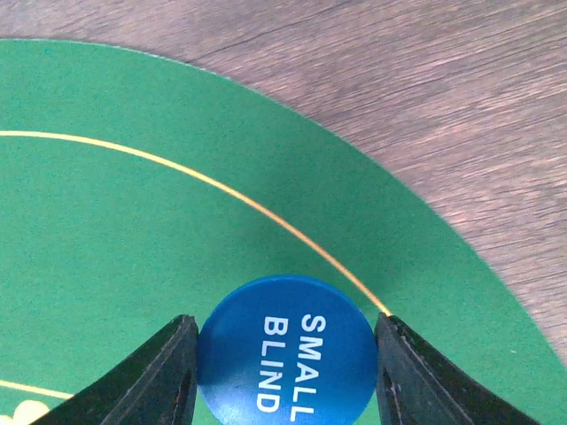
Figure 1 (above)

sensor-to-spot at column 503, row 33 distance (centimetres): 12
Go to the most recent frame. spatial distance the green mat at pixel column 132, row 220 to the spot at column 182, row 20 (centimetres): 8
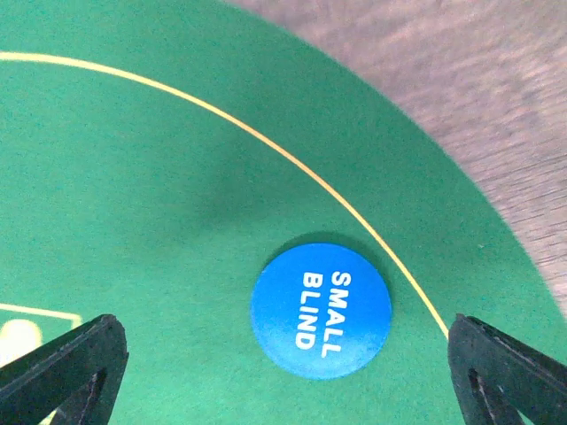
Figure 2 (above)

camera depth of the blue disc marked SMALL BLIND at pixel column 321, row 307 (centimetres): 12
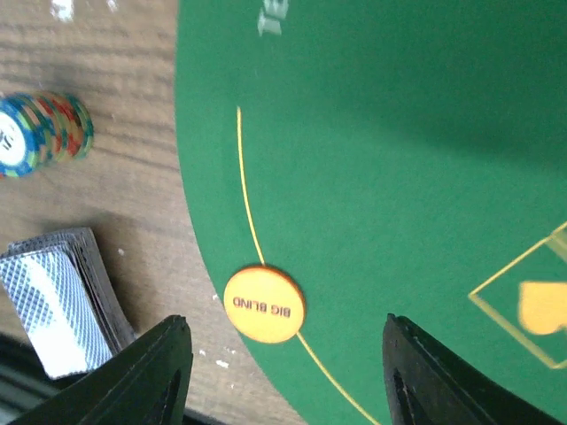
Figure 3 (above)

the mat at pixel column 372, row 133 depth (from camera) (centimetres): 16
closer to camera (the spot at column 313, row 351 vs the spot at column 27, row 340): spot at column 313, row 351
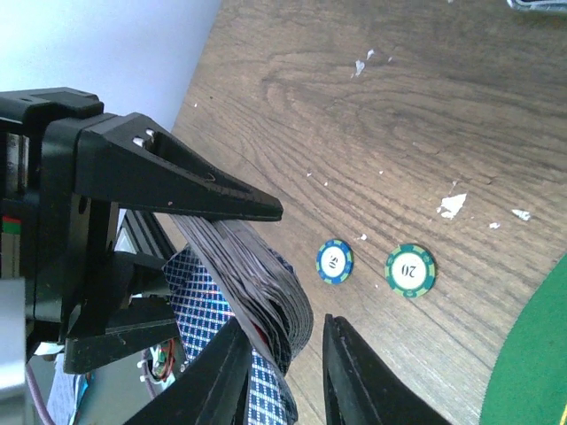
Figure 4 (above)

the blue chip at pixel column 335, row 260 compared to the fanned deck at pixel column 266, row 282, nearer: fanned deck
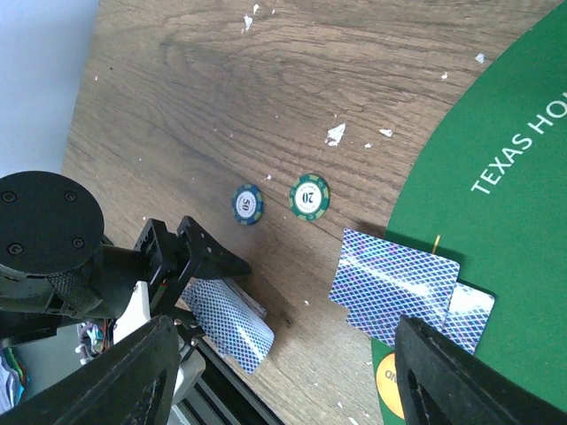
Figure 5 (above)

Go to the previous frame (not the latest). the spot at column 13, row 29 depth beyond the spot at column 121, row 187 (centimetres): 37
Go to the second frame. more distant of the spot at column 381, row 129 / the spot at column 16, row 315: spot at column 16, row 315
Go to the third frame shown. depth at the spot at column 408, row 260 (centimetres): 17
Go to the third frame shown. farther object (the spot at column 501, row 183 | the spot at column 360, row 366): spot at column 360, row 366
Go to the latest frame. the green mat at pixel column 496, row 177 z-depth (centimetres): 22
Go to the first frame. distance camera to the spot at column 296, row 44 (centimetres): 12
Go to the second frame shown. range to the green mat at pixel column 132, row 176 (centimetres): 13
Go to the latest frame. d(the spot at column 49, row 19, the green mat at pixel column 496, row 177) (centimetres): 69
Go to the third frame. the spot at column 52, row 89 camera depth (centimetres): 20
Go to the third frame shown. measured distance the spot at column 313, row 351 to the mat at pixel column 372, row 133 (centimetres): 13
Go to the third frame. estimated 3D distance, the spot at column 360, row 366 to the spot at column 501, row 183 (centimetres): 12
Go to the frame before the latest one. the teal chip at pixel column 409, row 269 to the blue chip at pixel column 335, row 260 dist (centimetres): 7
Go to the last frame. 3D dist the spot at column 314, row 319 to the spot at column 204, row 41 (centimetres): 32
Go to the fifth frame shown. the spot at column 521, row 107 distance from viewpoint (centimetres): 21
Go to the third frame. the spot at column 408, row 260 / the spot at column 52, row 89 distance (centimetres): 22
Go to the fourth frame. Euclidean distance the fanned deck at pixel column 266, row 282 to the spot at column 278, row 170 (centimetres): 29
